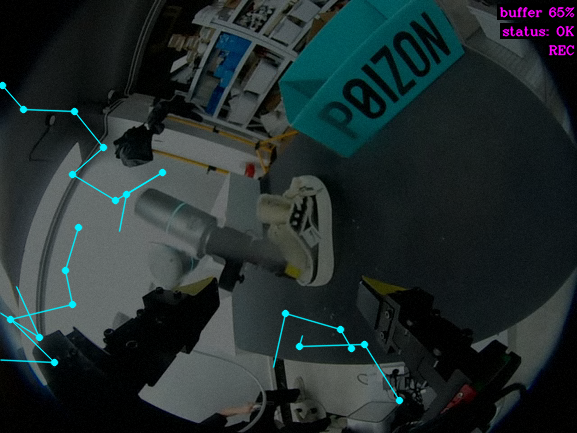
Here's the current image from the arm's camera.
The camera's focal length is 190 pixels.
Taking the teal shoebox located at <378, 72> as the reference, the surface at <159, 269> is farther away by 0.086 m.
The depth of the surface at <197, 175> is 2.090 m.
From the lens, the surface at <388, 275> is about 0.258 m away.
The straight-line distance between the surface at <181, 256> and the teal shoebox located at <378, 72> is 0.505 m.
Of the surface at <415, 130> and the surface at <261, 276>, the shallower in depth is the surface at <415, 130>.
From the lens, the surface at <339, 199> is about 0.395 m away.
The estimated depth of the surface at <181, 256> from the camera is 0.344 m.
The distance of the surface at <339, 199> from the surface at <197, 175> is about 2.130 m.
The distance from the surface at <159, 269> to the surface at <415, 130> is 0.553 m.
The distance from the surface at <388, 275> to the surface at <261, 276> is 0.449 m.
